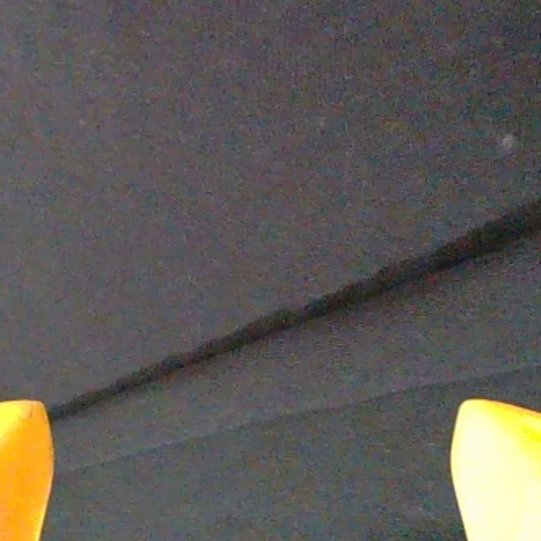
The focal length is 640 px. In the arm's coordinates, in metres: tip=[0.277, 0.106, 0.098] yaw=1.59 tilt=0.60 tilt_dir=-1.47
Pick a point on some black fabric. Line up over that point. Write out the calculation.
Black fabric: at (96, 85)
Spot straight below the gripper: (443, 201)
Offset right in the picture ≈ -0.111 m
Offset up in the picture ≈ 0.008 m
Picture right, in the arm's axes = (cos(yaw), sin(yaw)) = (cos(1.59), sin(1.59)) = (-0.019, 1.000)
Picture up, in the arm's axes = (-sin(yaw), cos(yaw)) = (-1.000, -0.019)
Move = offset right × picture right + offset up × picture up = -0.111 × (-0.019, 1.000) + 0.008 × (-1.000, -0.019) = (-0.006, -0.111) m
Goal = tip + move = (0.277, 0.106) + (-0.006, -0.111) = (0.271, -0.005) m
Distance to move = √((-0.006)² + (-0.111)²) = 0.111 m
Lined up before the move (within 0.02 m)? 0.111 ≥ 0.02, so no
